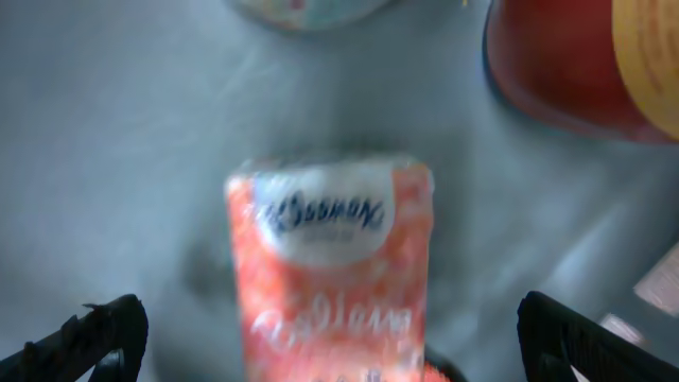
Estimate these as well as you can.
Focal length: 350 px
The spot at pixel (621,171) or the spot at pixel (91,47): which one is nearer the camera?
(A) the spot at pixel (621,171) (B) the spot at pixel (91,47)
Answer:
(B)
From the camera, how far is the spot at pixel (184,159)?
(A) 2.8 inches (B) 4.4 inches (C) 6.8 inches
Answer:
(B)
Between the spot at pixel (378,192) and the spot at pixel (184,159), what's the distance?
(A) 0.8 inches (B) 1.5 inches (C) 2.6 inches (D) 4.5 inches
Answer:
(C)
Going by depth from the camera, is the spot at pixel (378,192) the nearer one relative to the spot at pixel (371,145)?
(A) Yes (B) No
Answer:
(A)
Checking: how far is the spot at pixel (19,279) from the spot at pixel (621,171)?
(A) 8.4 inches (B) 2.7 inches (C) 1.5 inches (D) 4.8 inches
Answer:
(A)
